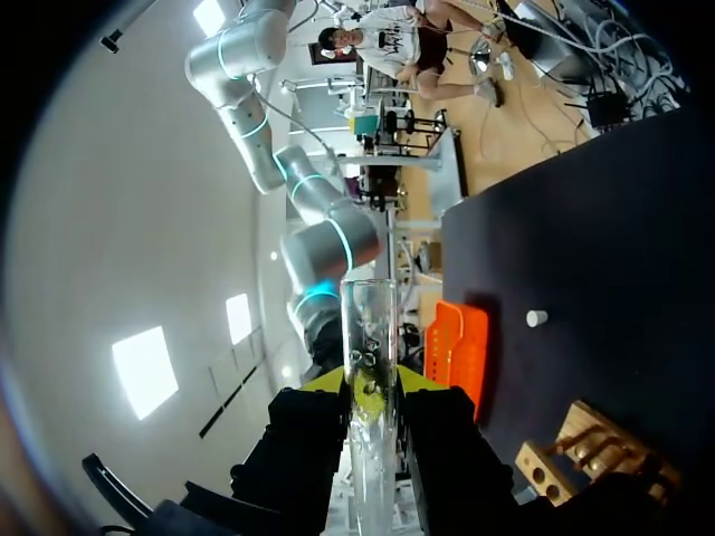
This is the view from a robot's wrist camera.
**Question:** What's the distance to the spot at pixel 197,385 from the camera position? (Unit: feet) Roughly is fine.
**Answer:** Approx. 6 feet

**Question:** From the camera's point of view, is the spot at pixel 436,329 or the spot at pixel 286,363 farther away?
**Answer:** The spot at pixel 286,363

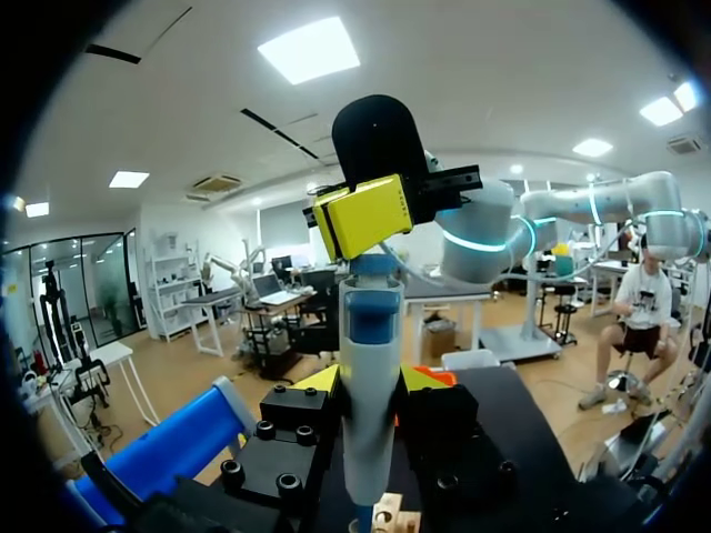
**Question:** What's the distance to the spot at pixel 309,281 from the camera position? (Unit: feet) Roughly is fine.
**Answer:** Approx. 13 feet

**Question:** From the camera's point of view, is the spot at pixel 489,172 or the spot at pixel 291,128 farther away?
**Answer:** The spot at pixel 489,172

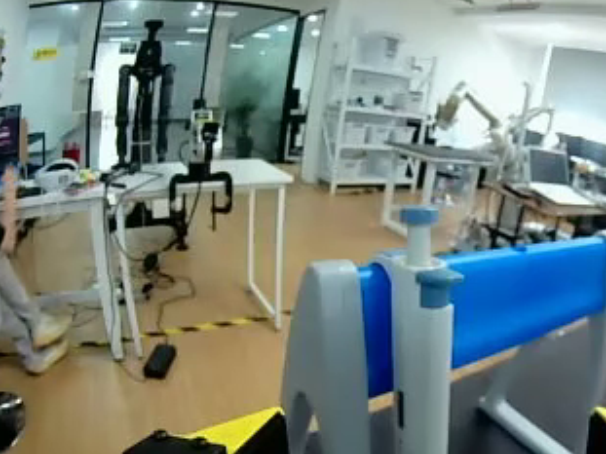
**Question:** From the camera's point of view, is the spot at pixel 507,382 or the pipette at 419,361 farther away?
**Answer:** The spot at pixel 507,382

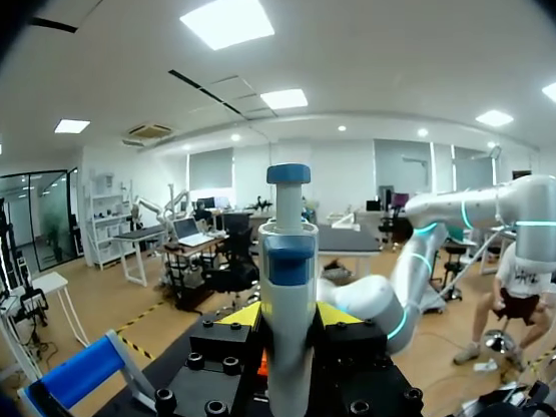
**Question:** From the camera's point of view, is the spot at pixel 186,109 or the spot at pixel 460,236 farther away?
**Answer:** The spot at pixel 186,109

